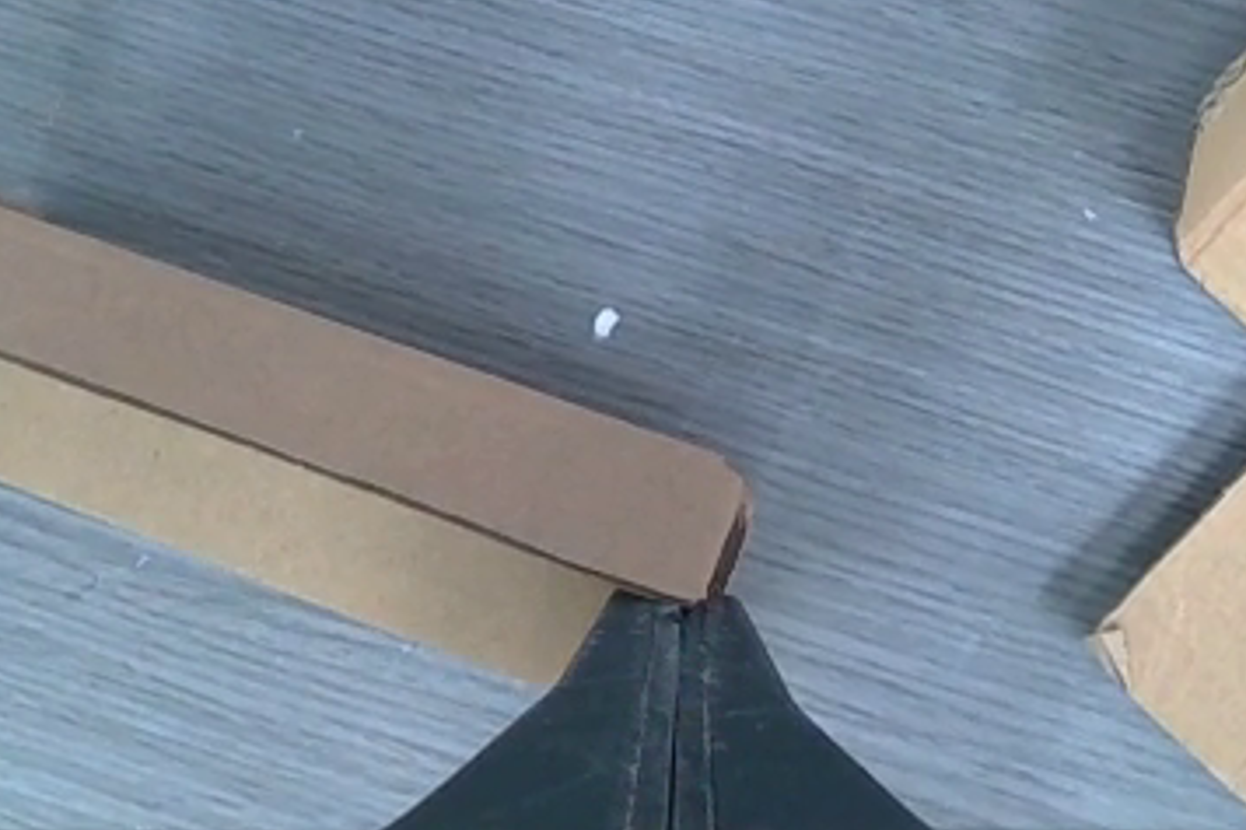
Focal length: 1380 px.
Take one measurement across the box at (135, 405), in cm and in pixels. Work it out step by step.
Physical size ≈ 3.0 cm
Opposite edges: (97, 517), (181, 276)
Apparent size = √((181 − 97)² + (517 − 276)²) = 255 px
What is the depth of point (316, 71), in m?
0.23
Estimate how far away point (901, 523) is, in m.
0.23
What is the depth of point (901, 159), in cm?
22.7
